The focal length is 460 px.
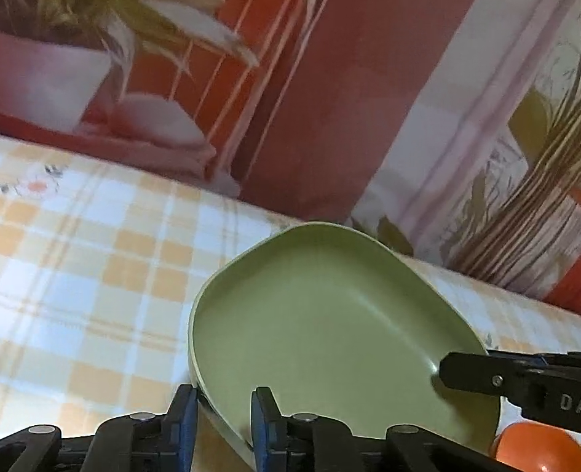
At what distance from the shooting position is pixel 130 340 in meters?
0.22

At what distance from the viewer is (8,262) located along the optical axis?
0.723 feet

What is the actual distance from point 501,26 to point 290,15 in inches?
7.10

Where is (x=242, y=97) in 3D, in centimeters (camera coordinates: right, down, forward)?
(-3.9, -12.1, 38.4)

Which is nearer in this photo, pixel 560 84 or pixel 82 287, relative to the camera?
pixel 82 287

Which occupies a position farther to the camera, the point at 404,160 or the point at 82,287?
the point at 404,160

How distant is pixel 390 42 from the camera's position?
34.9 centimetres

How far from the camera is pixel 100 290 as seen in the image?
234mm

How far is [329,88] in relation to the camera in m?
0.38

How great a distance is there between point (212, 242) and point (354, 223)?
0.21 meters

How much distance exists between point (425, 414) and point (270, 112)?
11.14 inches

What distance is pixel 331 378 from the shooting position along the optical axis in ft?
0.68

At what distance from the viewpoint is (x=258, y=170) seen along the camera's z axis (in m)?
0.44

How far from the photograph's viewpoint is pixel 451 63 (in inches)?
14.07

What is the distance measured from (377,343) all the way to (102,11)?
0.32 m

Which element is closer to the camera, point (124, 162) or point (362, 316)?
point (362, 316)

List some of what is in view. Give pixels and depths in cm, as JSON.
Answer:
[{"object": "green plate", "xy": [329, 327], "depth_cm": 22.5}, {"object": "orange bowl", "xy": [545, 456], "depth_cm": 24.0}]

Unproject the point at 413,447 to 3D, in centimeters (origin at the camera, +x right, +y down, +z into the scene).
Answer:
(2.7, 4.2, 8.5)
